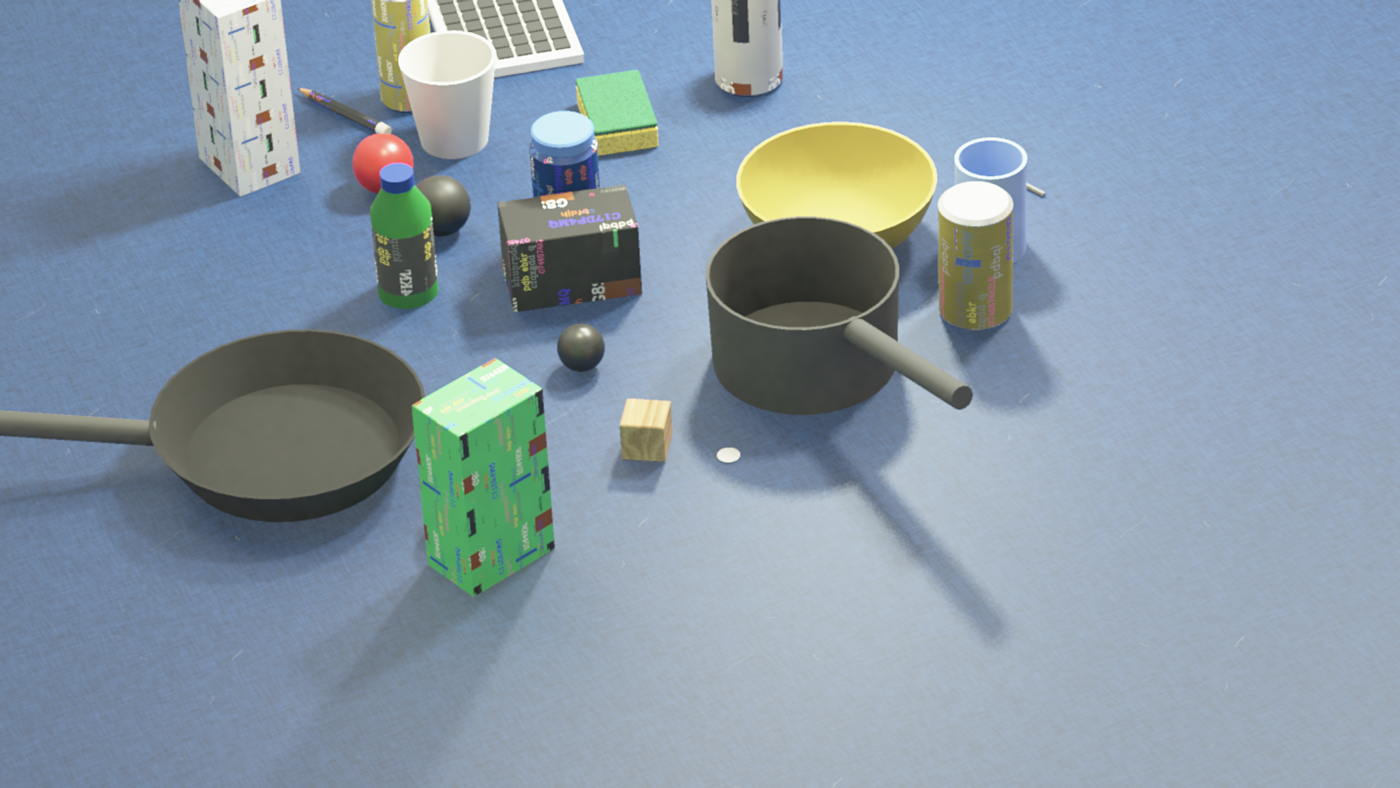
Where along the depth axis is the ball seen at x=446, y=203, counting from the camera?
13.2 feet
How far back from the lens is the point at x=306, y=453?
12.5 feet
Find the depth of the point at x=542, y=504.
12.0 feet
